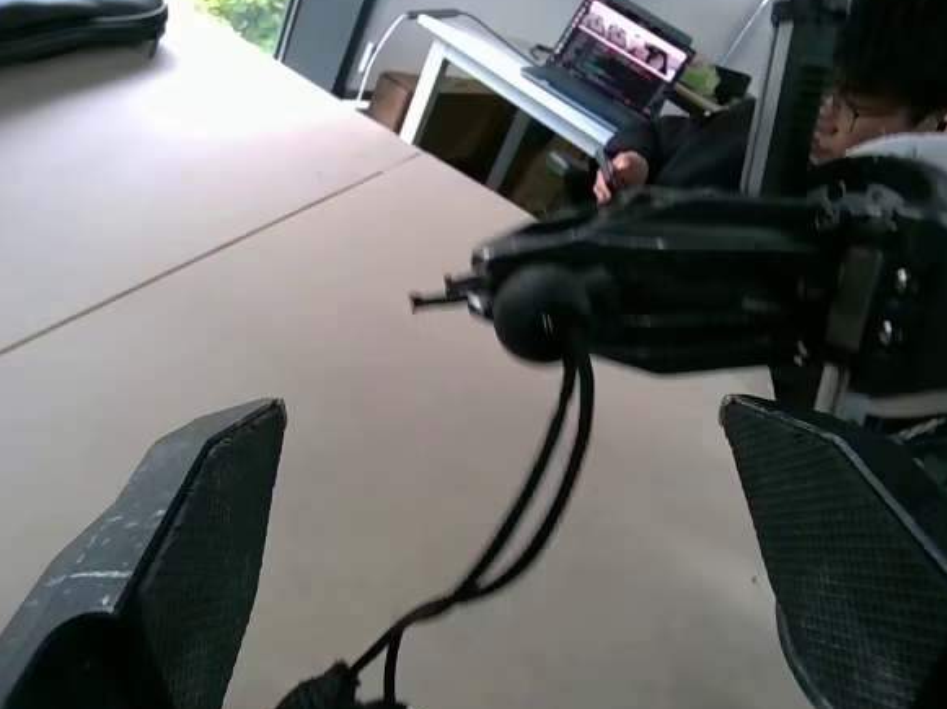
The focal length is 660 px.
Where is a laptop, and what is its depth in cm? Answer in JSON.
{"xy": [616, 61], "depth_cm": 155.2}
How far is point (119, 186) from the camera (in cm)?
35.3
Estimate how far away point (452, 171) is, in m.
0.619
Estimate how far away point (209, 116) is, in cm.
47.1
